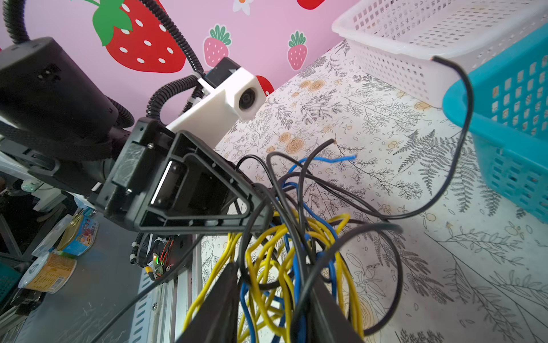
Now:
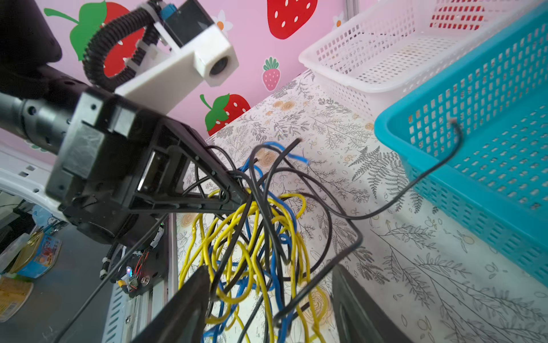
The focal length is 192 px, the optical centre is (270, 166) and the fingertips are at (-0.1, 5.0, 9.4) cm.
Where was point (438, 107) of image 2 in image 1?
[539, 74]
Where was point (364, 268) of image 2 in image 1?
[416, 281]
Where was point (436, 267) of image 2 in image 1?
[525, 290]
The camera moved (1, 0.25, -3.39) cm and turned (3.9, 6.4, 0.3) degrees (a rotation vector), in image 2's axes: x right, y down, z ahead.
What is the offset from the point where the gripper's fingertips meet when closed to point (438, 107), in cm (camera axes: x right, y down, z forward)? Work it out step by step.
In image 1: (539, 74)
Lens distortion: small
Corrected for the turn = (539, 74) rotated by (-3.9, -6.4, -0.3) degrees = (478, 99)
Shift in x = 478 - 438 = 40 px
Pixels from centre = 478 - 270 = 208 px
Depth = (focal length * move right - pixels from centre * move ahead) / shift = (192 * 1 - 208 * (-3.39)) / 40 = (192 - (-705.12)) / 40 = 897.12 / 40 = 22.4 cm
Right of the camera: about 19.6 cm
Down from the camera: about -6.5 cm
From the fingertips = (right, down, depth) - fingertips = (19.6, -6.5, 22.4) - (-0.1, 5.0, 9.4) = (19.7, -11.5, 13.0) cm
Between the fingers? no
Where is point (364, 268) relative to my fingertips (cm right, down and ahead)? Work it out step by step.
In image 1: (416, 281)
Lens distortion: small
Corrected for the turn = (416, 281) rotated by (-3.9, -6.4, -0.3) degrees = (390, 289)
Shift in x = 390 - 364 = 26 px
Pixels from centre = 390 - 270 = 120 px
Depth = (focal length * move right - pixels from centre * move ahead) / shift = (192 * 1 - 120 * (-3.39)) / 26 = (192 - (-406.8)) / 26 = 598.8 / 26 = 23.0 cm
Right of the camera: about 11.2 cm
Down from the camera: about 11.4 cm
From the fingertips = (right, down, depth) - fingertips = (11.2, 11.4, 23.0) - (-0.1, 5.0, 9.4) = (11.3, 6.4, 13.6) cm
Between the fingers? no
